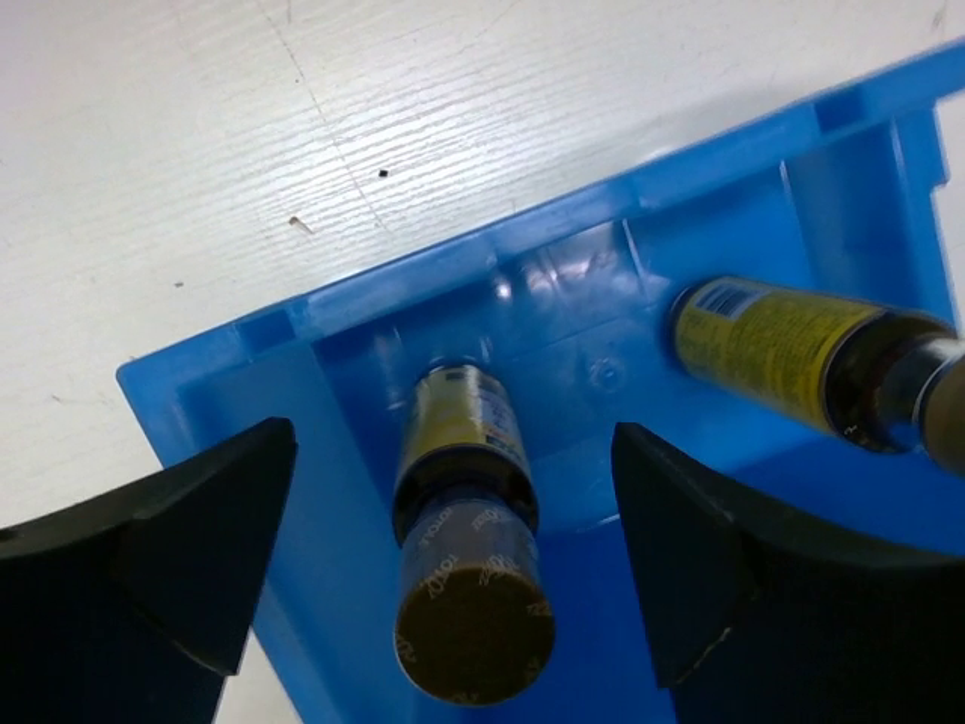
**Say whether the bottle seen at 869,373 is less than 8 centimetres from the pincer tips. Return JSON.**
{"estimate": false}

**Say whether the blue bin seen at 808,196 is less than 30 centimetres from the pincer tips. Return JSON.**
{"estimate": true}

